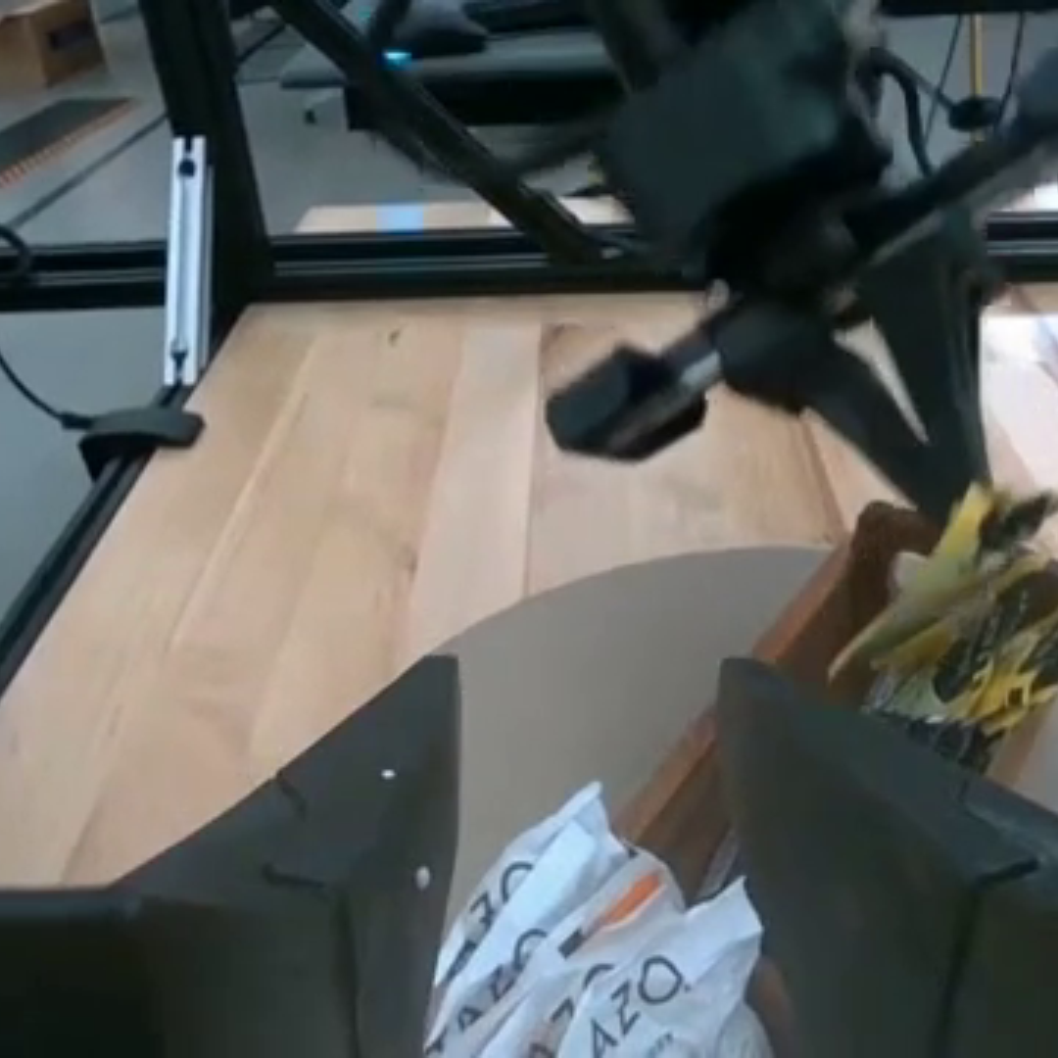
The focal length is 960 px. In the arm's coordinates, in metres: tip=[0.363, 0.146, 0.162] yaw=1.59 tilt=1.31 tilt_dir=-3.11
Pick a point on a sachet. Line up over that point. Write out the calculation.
Sachet: at (983, 574)
Spot straight below the gripper: below the picture
Gap right in the picture ≈ 0.108 m
Gap up in the picture ≈ 0.117 m
Picture right, in the arm's axes = (cos(yaw), sin(yaw)) = (cos(1.59), sin(1.59)) = (-0.019, 1.000)
Picture up, in the arm's axes = (-sin(yaw), cos(yaw)) = (-1.000, -0.019)
Move = gap right × picture right + gap up × picture up = 0.108 × (-0.019, 1.000) + 0.117 × (-1.000, -0.019) = (-0.119, 0.106) m
New position = tip + move = (0.363, 0.146) + (-0.119, 0.106) = (0.244, 0.252) m
Length of the move = √((-0.119)² + 0.106²) = 0.159 m
Already lined up (within 0.02 m)? 0.159 ≥ 0.02, so no
